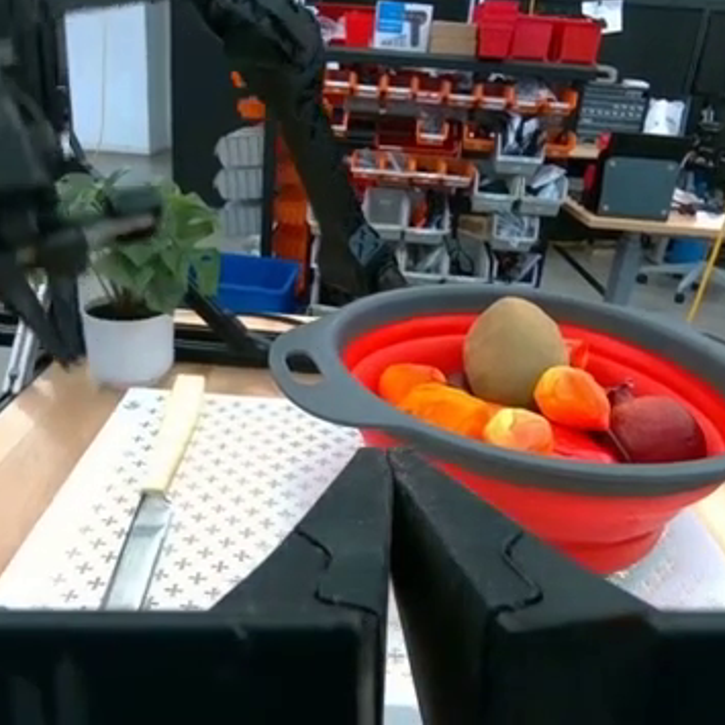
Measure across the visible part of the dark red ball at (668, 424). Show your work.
True span ≈ 4.2 cm
Edges: (609, 424), (705, 424)
Span in the image = 705 - 609 = 96 px
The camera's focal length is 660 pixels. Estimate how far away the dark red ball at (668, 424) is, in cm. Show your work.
Distance from the camera = focal length * true span / span in the image = 660 * 4.2 / 96 = 28.9 cm
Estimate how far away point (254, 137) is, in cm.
273.6
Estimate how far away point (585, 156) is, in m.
2.318
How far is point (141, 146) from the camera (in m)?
5.033
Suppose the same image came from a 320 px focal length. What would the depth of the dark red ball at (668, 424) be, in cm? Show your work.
Distance from the camera = focal length * true span / span in the image = 320 * 4.2 / 96 = 14.0 cm
